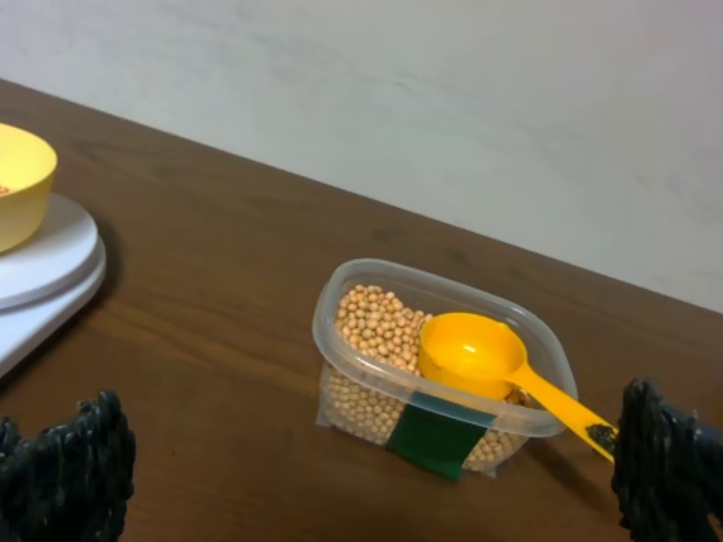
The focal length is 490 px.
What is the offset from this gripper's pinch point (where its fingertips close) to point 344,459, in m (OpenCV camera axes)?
(-0.010, 0.076, 0.191)

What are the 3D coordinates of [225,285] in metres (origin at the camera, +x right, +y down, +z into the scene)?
(-0.108, 0.011, 0.390)

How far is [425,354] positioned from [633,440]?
20.5 cm

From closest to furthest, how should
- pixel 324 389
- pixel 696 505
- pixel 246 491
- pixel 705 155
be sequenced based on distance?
pixel 696 505, pixel 246 491, pixel 324 389, pixel 705 155

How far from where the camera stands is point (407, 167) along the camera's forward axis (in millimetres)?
597

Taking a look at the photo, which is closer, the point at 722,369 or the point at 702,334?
the point at 722,369

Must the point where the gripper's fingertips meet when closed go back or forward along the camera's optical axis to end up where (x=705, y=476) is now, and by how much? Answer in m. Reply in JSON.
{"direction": "back", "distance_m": 0.028}

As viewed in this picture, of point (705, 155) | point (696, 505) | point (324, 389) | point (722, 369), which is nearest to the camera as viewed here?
point (696, 505)

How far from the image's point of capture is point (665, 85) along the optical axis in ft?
1.74

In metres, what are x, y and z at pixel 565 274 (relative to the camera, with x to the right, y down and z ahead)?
(0.253, 0.005, 0.604)

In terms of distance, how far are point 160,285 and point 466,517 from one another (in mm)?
264

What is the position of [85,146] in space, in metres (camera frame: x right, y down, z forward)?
(-0.296, -0.133, 0.521)

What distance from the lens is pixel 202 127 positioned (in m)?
0.59

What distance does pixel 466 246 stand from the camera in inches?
22.84

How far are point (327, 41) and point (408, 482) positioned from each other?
0.46 metres

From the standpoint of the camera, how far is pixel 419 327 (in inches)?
12.71

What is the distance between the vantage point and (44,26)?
21.72 inches

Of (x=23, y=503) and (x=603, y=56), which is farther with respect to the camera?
(x=603, y=56)

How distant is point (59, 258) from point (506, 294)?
0.40 metres

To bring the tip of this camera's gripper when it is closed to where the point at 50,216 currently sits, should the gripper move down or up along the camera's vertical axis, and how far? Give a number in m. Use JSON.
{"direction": "up", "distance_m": 0.072}

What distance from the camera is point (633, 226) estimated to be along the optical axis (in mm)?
611

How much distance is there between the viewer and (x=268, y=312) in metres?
0.38

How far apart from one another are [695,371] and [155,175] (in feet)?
1.94

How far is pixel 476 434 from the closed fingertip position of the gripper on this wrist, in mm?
194

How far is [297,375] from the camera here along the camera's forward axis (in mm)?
330

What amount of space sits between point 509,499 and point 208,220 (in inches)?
13.54
